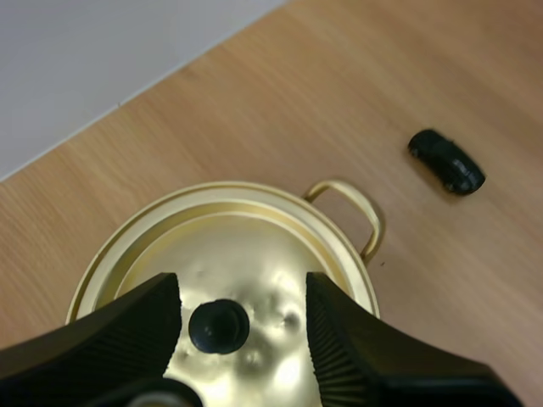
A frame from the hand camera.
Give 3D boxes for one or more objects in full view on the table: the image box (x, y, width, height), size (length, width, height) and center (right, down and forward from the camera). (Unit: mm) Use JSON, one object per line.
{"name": "black toy car", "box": [408, 129, 77, 66], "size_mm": [65, 28, 21], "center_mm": [146, -34, 278]}

